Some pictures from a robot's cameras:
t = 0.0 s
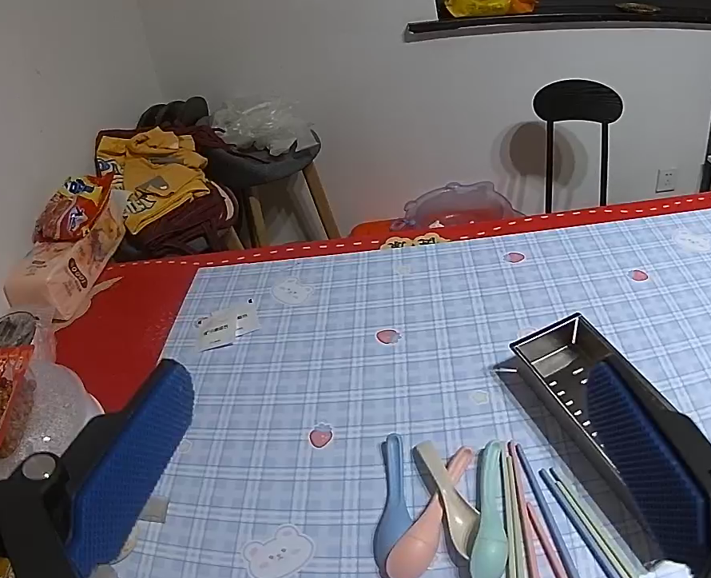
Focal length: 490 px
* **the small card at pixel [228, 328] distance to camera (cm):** 67.5
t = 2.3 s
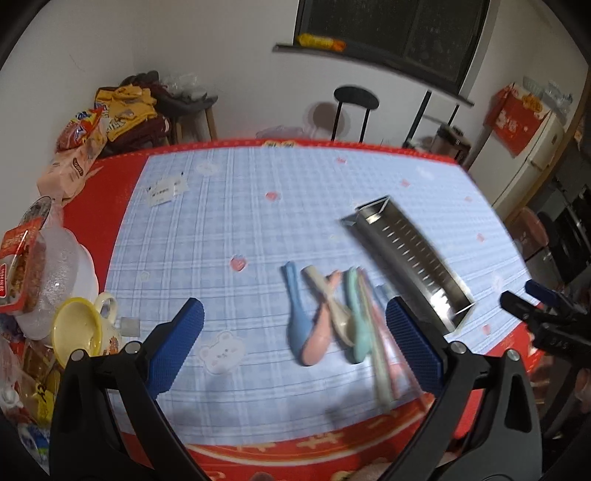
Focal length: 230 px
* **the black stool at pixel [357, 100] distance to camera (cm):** 101.6
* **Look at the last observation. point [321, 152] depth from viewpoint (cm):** 57.0
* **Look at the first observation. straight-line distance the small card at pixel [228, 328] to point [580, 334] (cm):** 46.0
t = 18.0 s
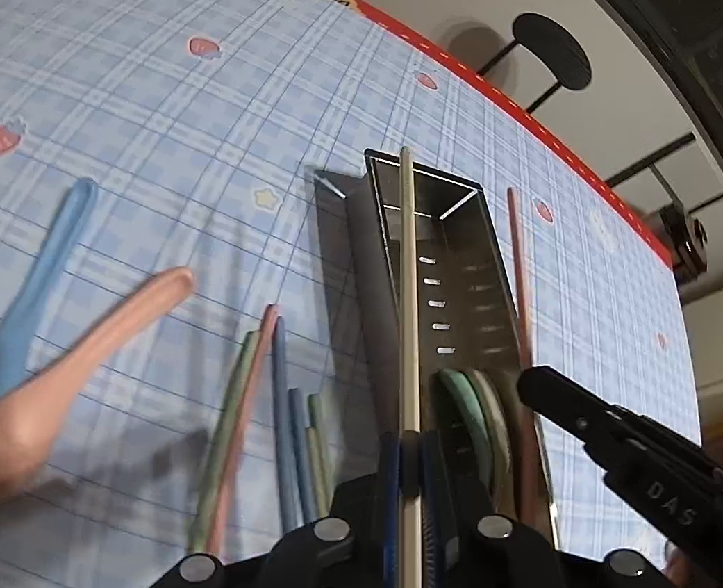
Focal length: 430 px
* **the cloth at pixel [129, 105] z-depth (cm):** 22.2
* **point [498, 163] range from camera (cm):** 40.3
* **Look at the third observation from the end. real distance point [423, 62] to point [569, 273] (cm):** 89.3
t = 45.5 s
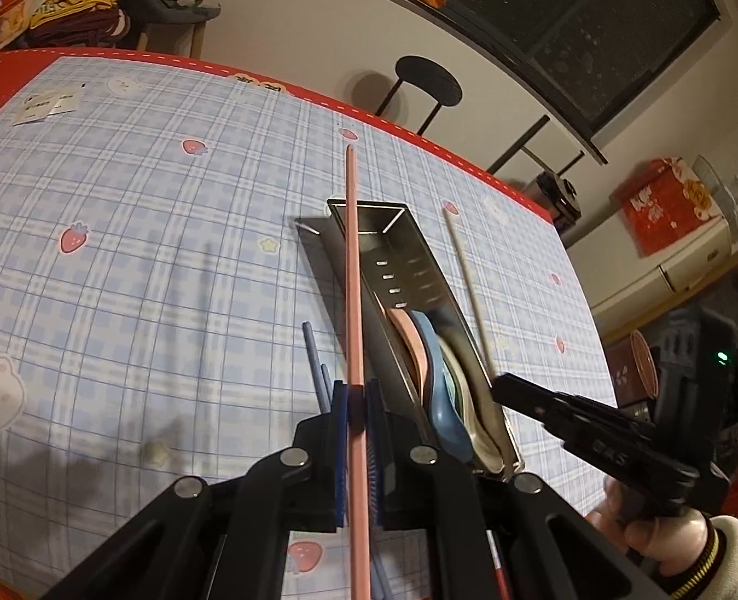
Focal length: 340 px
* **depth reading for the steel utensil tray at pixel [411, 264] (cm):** 34.2
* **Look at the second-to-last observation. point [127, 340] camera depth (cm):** 17.6
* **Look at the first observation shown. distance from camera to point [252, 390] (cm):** 58.0
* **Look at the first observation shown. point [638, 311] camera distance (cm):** 55.4
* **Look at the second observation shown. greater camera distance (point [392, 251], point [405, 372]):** point [392, 251]
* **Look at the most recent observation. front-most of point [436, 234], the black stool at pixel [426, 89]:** point [436, 234]
